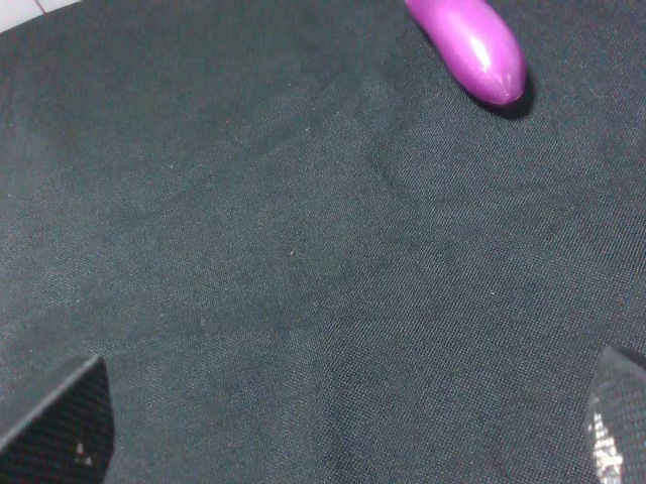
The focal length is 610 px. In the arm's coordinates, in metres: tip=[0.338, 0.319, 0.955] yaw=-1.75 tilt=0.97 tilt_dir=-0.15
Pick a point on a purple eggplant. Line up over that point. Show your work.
Purple eggplant: pixel (469, 46)
Where the gripper would land: below the image
Error right in the image ≈ 0.090 m
Error up in the image ≈ 0.312 m
Image right, in the arm's axes = (cos(yaw), sin(yaw)) = (cos(-1.75), sin(-1.75)) = (-0.178, -0.984)
Image up, in the arm's axes = (-sin(yaw), cos(yaw)) = (0.984, -0.178)
Move = error right × image right + error up × image up = 0.090 × (-0.178, -0.984) + 0.312 × (0.984, -0.178) = (0.291, -0.144) m
Goal = tip + move = (0.338, 0.319) + (0.291, -0.144) = (0.629, 0.175) m
Length of the move = √(0.291² + (-0.144)²) = 0.325 m
Lined up already (within 0.02 m)? 0.325 ≥ 0.02, so no
